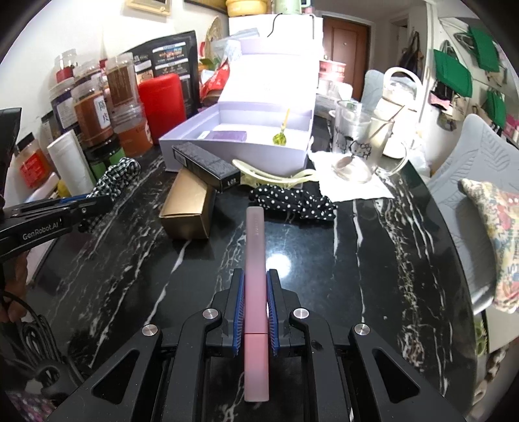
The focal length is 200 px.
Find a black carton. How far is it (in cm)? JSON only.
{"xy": [207, 166], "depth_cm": 20.1}
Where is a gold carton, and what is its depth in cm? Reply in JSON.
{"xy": [188, 210], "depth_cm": 18.0}
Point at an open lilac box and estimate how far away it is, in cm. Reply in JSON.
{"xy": [227, 142], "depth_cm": 24.1}
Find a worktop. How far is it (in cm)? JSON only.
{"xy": [373, 259], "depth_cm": 18.1}
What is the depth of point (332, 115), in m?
0.350
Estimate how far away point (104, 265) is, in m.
0.180
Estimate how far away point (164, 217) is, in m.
0.178
